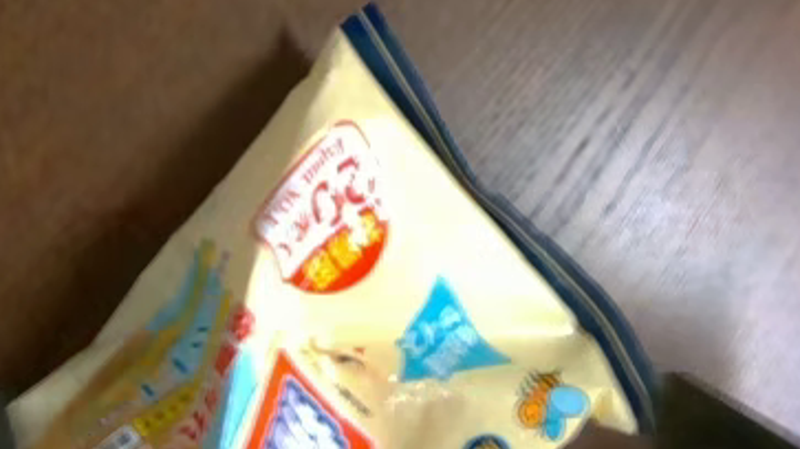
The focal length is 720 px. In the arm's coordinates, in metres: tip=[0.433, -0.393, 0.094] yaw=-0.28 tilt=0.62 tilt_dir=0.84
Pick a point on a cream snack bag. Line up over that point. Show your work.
Cream snack bag: pixel (358, 353)
Where the gripper would land: (254, 353)
Error right in the image ~ 0.029 m
Error up in the image ~ -0.004 m
Image right, in the arm's axes = (cos(yaw), sin(yaw)) = (cos(-0.28), sin(-0.28)) = (0.961, -0.276)
Image up, in the arm's axes = (-sin(yaw), cos(yaw)) = (0.276, 0.961)
Move = error right * image right + error up * image up = 0.029 * (0.961, -0.276) + (-0.004) * (0.276, 0.961) = (0.027, -0.012) m
New position = tip + move = (0.433, -0.393) + (0.027, -0.012) = (0.460, -0.405) m
Length of the move = sqrt(0.027**2 + (-0.012)**2) = 0.030 m
Lined up before the move (within 0.02 m)? 0.030 >= 0.02, so no
